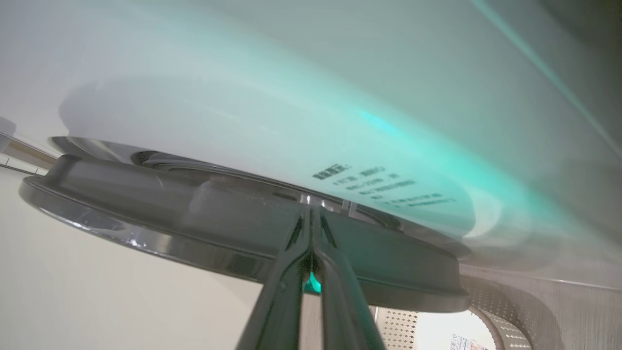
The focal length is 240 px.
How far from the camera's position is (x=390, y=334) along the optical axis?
599 millimetres

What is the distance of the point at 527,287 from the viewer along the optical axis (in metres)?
0.445

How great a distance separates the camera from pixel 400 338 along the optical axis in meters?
0.607

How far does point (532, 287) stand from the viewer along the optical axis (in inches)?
17.22

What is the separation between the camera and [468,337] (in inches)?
19.86

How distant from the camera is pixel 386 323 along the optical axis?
0.599 metres

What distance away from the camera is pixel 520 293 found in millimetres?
453
